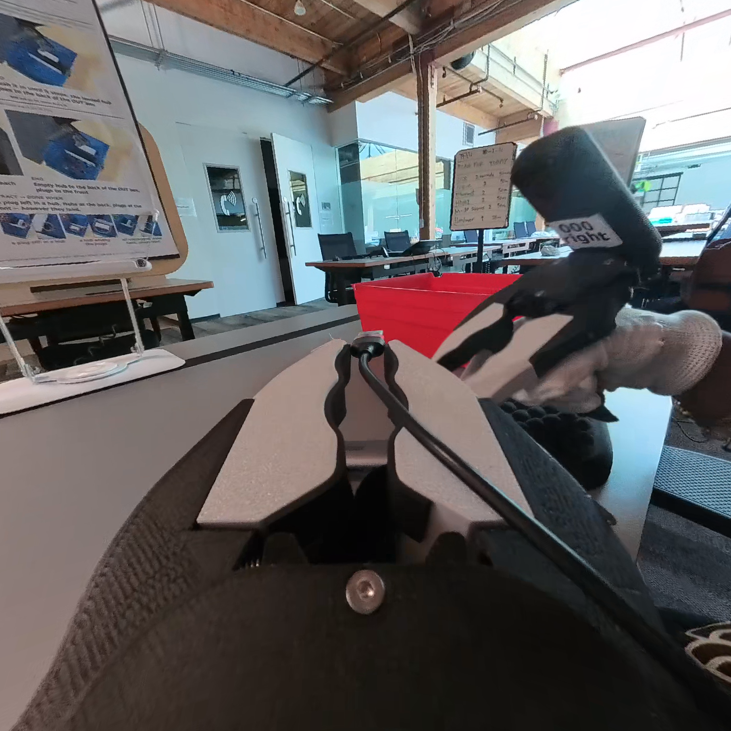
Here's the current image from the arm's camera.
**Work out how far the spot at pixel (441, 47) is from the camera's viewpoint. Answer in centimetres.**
approx. 392.4 centimetres

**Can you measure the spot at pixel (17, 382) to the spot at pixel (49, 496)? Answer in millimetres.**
approx. 372 millimetres

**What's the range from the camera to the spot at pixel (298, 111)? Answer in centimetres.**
approx. 497.3 centimetres

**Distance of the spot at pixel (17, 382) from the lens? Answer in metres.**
approx. 0.489 metres

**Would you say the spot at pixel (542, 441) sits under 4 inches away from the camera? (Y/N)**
N

